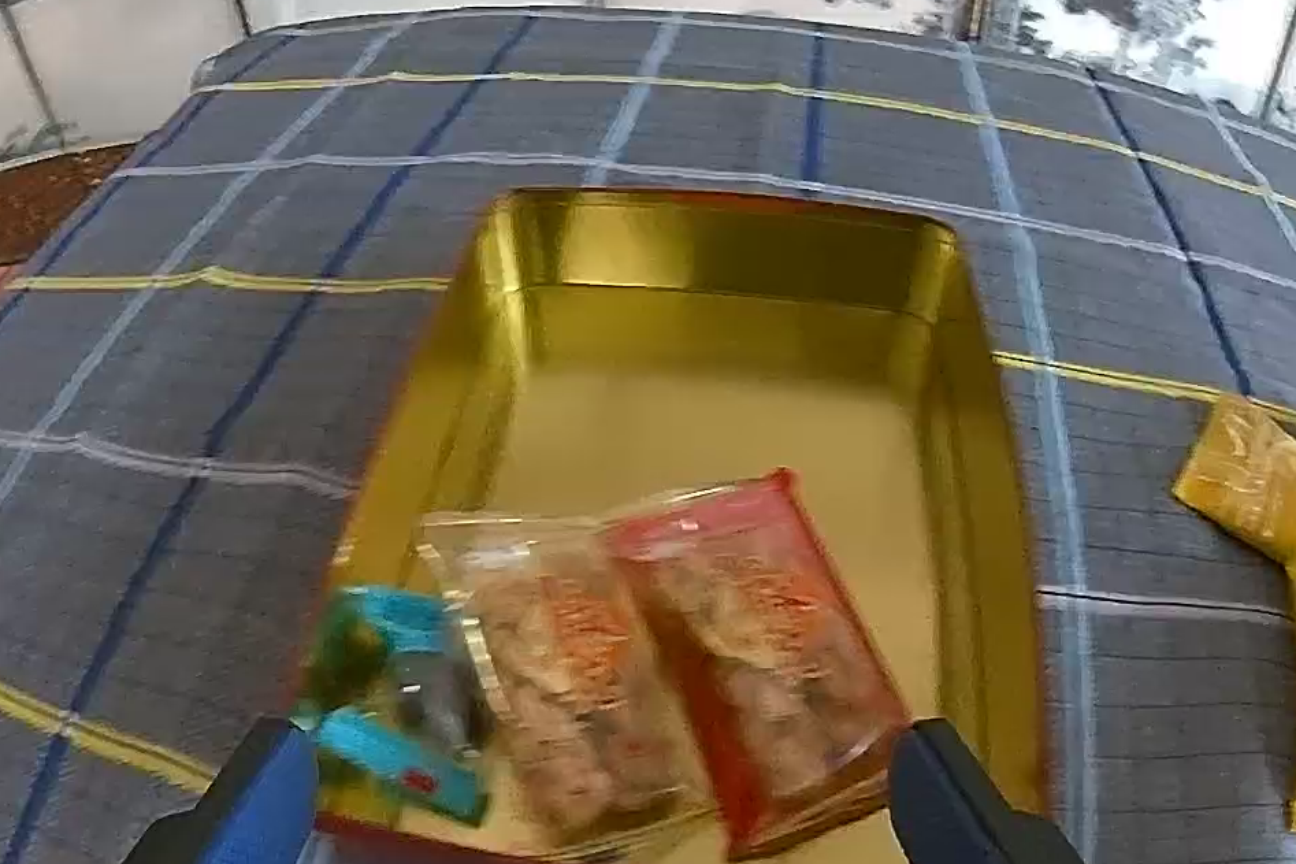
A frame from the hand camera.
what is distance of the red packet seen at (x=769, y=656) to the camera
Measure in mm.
195
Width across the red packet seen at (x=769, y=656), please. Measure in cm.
4.9
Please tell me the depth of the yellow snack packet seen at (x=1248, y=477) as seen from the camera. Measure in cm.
24.6
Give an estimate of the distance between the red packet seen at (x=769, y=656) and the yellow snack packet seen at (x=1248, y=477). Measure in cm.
21.2
